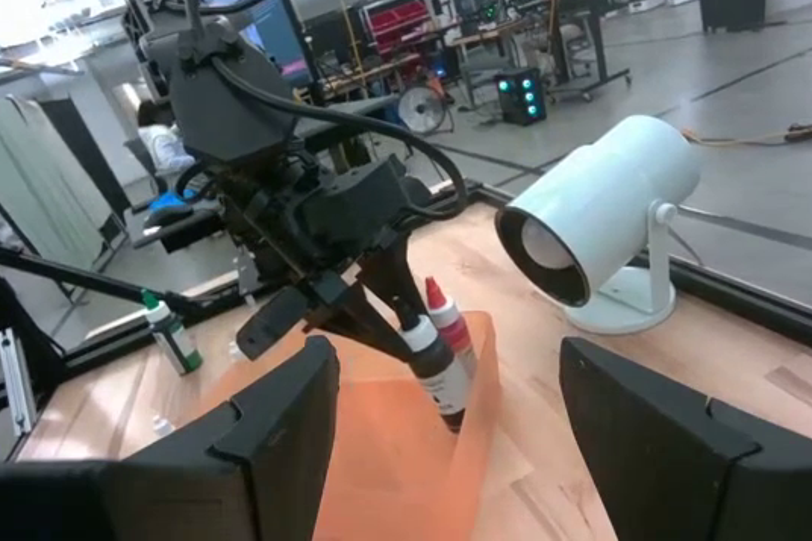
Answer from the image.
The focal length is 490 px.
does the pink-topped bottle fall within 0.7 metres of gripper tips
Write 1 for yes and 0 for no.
1

